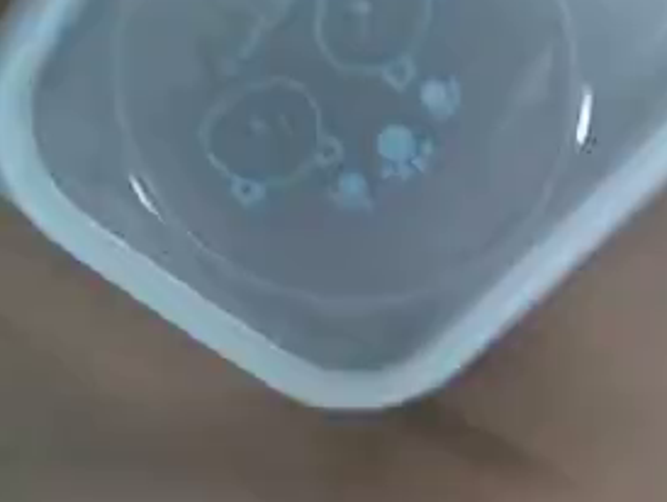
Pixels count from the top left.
| estimated depth of the spot at x=434, y=6 | 18.1 cm. |
| the spot at x=40, y=205 z-depth | 20.0 cm. |
| dist the spot at x=434, y=6 to the translucent lid located at x=446, y=35 | 0.6 cm. |
| lens-to-translucent lid located at x=446, y=35 distance | 18.3 cm. |
| point-to-point distance the spot at x=108, y=359–the spot at x=130, y=388 | 0.9 cm. |
